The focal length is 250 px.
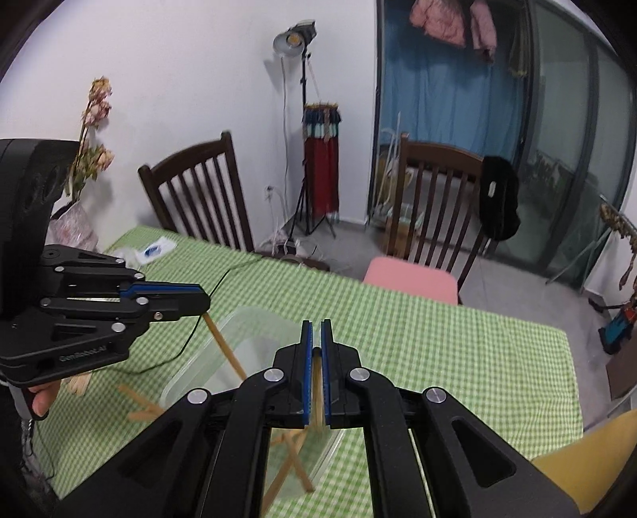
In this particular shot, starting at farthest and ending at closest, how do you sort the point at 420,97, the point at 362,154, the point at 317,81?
the point at 420,97, the point at 362,154, the point at 317,81

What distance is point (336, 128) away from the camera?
132.9 centimetres

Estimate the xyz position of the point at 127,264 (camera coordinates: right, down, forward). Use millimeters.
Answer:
(-529, 3, 540)

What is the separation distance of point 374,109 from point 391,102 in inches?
49.90

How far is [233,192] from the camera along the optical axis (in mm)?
954

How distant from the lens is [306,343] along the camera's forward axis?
10.3 centimetres

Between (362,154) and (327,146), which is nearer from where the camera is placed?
(327,146)

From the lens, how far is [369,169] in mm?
1669

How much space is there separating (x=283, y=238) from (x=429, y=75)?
7.682 ft

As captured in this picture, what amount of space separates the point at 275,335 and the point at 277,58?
1.680 m

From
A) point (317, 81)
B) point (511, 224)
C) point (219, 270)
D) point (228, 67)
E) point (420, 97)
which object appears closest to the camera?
point (219, 270)

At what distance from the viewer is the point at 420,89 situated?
2010mm

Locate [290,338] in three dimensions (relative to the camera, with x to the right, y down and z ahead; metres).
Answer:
(-0.026, 0.074, 0.233)

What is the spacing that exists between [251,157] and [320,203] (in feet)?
1.863

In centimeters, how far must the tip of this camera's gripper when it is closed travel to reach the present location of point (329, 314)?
32.4

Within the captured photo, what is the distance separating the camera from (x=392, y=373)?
348 millimetres

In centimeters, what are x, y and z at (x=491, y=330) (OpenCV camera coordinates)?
(35.4, 13.6, 39.0)

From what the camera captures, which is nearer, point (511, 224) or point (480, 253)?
point (511, 224)

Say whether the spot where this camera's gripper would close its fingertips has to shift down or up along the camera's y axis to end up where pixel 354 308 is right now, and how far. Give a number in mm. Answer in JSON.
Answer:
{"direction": "down", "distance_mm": 49}

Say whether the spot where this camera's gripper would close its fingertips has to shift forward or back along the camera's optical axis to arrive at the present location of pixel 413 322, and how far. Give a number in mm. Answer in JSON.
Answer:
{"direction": "forward", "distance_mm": 294}

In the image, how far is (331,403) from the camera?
0.070m

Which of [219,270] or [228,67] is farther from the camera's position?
[228,67]

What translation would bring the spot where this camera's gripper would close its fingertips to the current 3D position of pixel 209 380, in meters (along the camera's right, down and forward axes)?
(-0.107, 0.079, 0.078)

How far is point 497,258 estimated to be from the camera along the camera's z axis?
1.688m

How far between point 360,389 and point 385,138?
2.459m

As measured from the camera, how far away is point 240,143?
1181 mm

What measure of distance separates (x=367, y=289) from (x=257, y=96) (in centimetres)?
130.4
